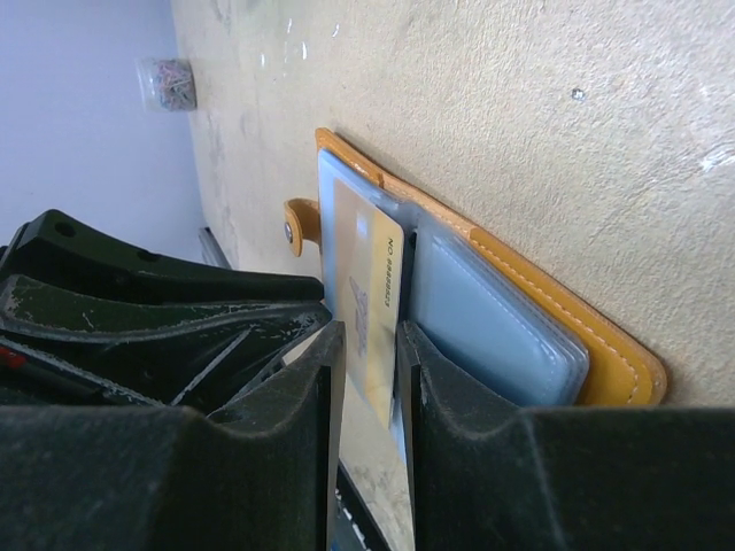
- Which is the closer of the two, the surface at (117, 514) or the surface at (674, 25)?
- The surface at (117, 514).
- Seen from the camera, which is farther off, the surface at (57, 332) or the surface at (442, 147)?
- The surface at (57, 332).
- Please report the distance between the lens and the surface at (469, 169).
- Around 11.9 centimeters.
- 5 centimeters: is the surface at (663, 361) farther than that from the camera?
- Yes.
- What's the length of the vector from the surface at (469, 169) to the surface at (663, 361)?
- Around 6.4 centimeters.
